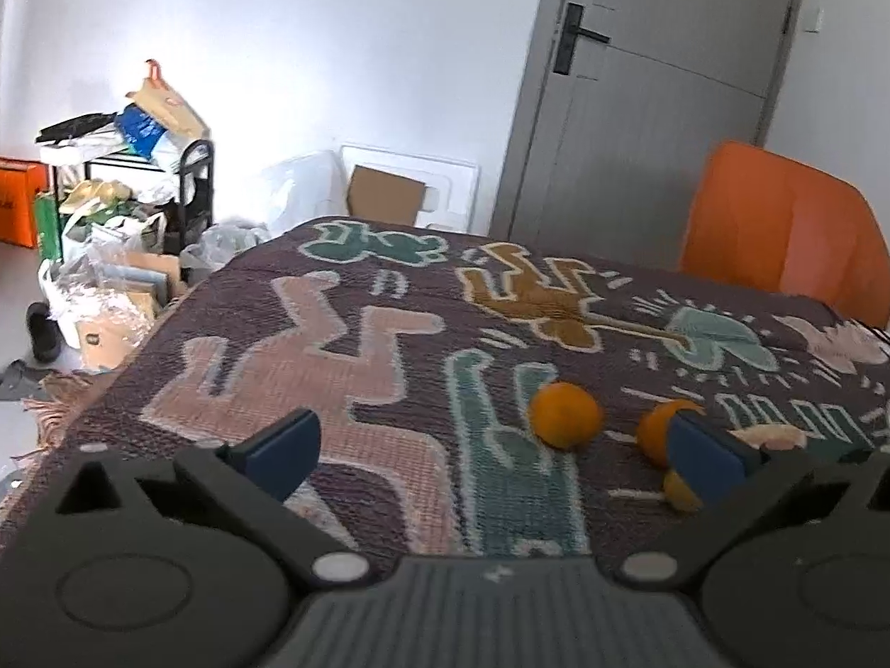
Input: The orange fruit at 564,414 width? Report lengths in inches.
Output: 1.4
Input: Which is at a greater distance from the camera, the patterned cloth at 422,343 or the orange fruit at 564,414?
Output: patterned cloth
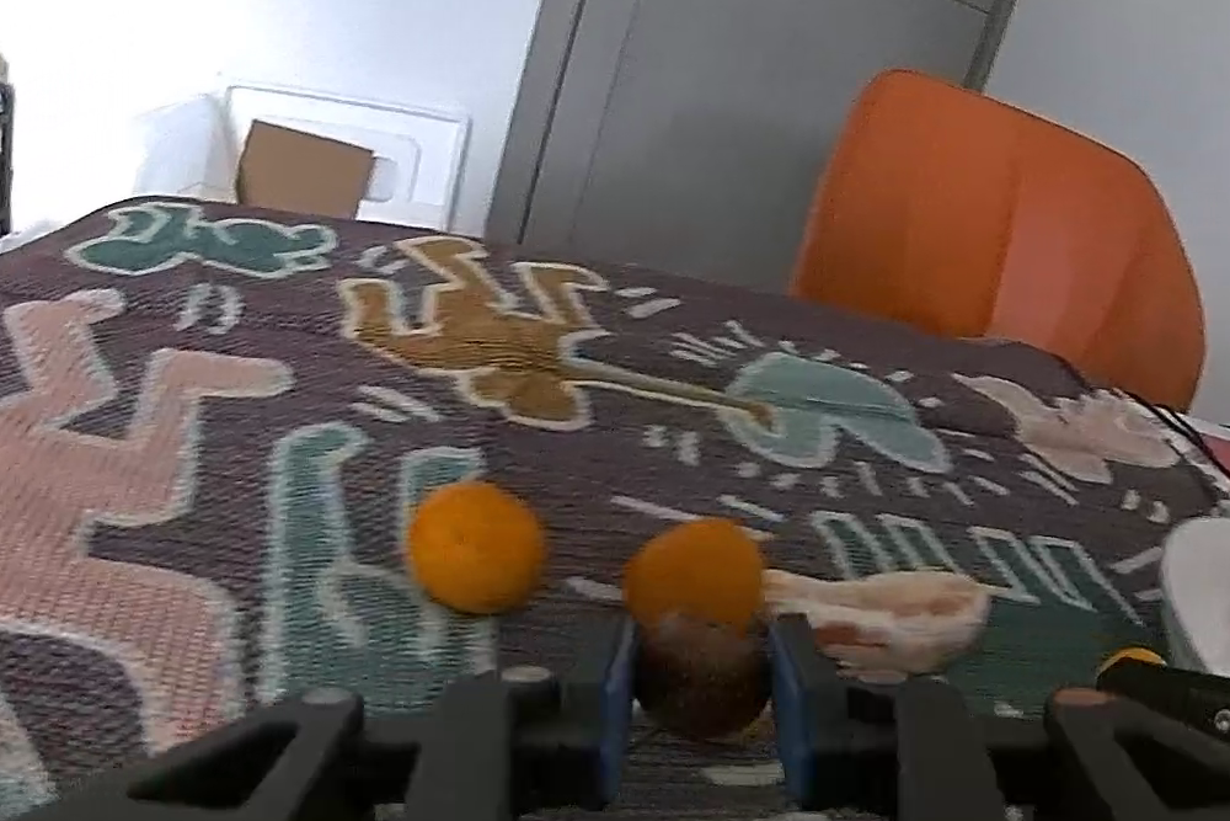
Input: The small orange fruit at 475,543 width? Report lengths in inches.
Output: 1.5
